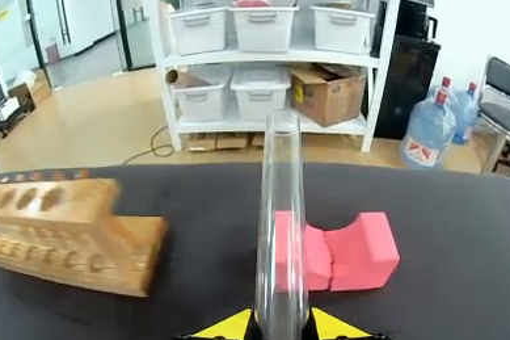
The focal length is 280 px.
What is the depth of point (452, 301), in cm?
18.6
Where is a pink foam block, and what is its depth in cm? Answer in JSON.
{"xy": [363, 250], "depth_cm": 17.4}
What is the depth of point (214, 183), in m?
0.264
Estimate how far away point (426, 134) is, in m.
1.341
